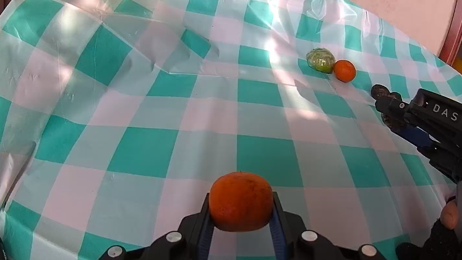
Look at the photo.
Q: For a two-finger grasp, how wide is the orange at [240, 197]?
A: 33 millimeters.
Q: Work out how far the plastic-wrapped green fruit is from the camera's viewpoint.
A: 328 millimeters.
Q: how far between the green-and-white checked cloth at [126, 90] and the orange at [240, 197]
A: 210 millimeters.
